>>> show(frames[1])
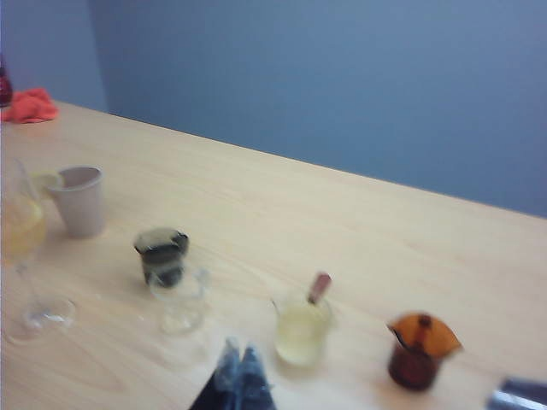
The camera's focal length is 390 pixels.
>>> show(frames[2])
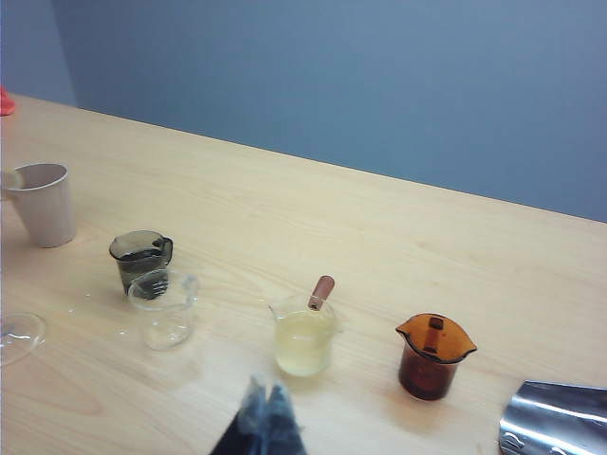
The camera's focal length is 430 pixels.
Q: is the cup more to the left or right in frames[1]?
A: left
